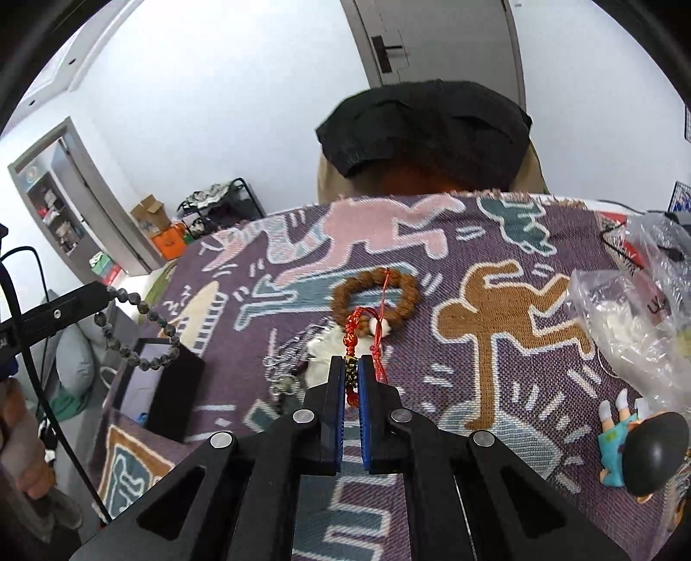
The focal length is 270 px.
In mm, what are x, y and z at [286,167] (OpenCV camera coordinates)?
(-427, -881, 1618)

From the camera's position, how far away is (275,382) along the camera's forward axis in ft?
0.856

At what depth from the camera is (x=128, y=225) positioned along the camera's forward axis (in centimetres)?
188.4

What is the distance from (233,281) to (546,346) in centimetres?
42.9

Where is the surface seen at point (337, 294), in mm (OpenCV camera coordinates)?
(-14, -3, 292)

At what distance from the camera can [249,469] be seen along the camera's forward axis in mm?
64

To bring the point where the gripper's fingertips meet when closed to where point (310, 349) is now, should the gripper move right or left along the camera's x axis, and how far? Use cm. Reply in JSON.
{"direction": "left", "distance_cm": 3.7}

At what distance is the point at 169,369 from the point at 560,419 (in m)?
0.395

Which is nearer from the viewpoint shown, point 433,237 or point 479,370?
point 479,370

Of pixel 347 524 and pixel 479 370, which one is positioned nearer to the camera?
pixel 347 524

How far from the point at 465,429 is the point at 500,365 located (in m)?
0.066

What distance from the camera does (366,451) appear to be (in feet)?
0.231

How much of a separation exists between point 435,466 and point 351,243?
1.116ft

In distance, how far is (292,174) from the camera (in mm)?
1663

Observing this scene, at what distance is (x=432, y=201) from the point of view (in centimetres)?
35.1

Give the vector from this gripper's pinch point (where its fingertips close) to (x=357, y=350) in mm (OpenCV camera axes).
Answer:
(6, 13, 113)

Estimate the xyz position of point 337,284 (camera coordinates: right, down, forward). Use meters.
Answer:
(-0.016, -0.016, 0.328)

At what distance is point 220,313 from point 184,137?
6.223 feet

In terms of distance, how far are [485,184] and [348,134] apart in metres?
0.297

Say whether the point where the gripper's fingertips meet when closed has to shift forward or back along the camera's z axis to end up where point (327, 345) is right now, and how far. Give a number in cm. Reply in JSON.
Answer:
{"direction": "forward", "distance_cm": 11.8}

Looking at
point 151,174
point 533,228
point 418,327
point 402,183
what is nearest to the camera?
point 418,327

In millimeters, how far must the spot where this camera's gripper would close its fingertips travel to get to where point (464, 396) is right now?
129

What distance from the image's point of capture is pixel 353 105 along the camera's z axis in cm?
49.3

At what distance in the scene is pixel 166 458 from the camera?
223 mm

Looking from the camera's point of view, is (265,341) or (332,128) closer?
(265,341)

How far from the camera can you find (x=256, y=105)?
4.135ft

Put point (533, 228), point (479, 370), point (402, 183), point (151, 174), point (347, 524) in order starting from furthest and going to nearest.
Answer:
1. point (151, 174)
2. point (402, 183)
3. point (533, 228)
4. point (479, 370)
5. point (347, 524)
